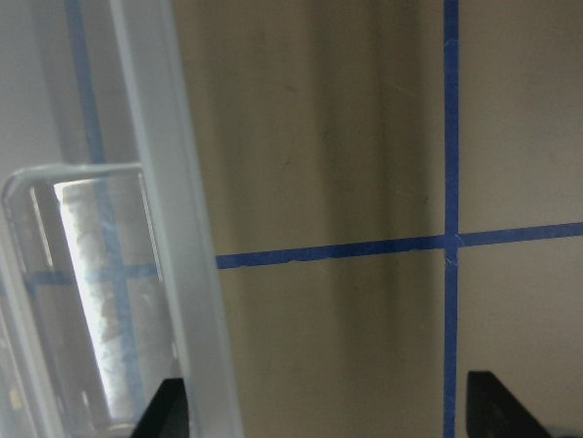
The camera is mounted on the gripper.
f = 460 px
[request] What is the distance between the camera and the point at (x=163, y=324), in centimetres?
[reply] It's about 32.8 centimetres away.
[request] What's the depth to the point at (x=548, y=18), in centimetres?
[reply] Approximately 29.9 centimetres.
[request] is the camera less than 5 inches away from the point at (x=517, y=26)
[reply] No
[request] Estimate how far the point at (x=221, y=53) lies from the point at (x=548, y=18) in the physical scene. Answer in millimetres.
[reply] About 215 millimetres.
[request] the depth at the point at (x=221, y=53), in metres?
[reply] Approximately 0.291 metres.
